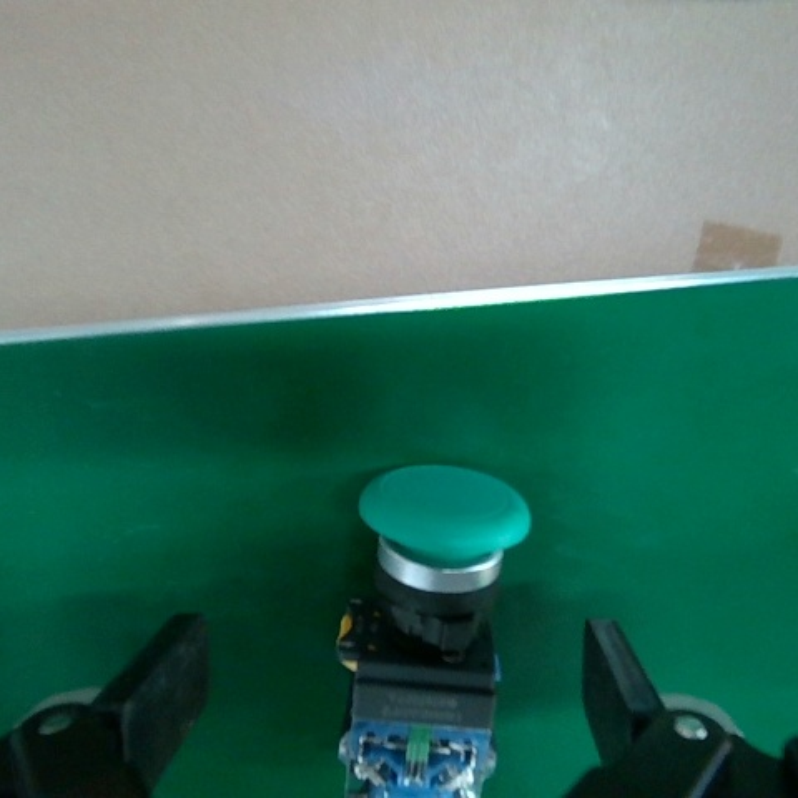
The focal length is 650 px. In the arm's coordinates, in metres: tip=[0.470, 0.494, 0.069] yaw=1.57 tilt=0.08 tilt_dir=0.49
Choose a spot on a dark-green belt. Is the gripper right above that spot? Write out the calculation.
Dark-green belt: at (157, 449)
Spot straight below the gripper: (400, 635)
Gap right in the image ≈ -0.057 m
Gap up in the image ≈ 0.050 m
Image right, in the arm's axes = (cos(yaw), sin(yaw)) = (cos(1.57), sin(1.57)) = (0.001, 1.000)
Image up, in the arm's axes = (-sin(yaw), cos(yaw)) = (-1.000, 0.001)
Move = gap right × image right + gap up × image up = -0.057 × (0.001, 1.000) + 0.050 × (-1.000, 0.001) = (-0.050, -0.057) m
New position = tip + move = (0.470, 0.494) + (-0.050, -0.057) = (0.420, 0.437) m
Length of the move = √((-0.050)² + (-0.057)²) = 0.076 m
Lined up (within 0.02 m)? 0.076 ≥ 0.02, so no
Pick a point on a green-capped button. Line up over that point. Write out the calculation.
Green-capped button: at (443, 549)
Spot straight below the gripper: (400, 635)
Gap right in the image ≈ 0.011 m
Gap up in the image ≈ 0.029 m
Image right, in the arm's axes = (cos(yaw), sin(yaw)) = (cos(1.57), sin(1.57)) = (0.001, 1.000)
Image up, in the arm's axes = (-sin(yaw), cos(yaw)) = (-1.000, 0.001)
Move = gap right × image right + gap up × image up = 0.011 × (0.001, 1.000) + 0.029 × (-1.000, 0.001) = (-0.029, 0.011) m
New position = tip + move = (0.470, 0.494) + (-0.029, 0.011) = (0.441, 0.505) m
Length of the move = √((-0.029)² + 0.011²) = 0.031 m
Lined up before the move (within 0.02 m)? 0.031 ≥ 0.02, so no
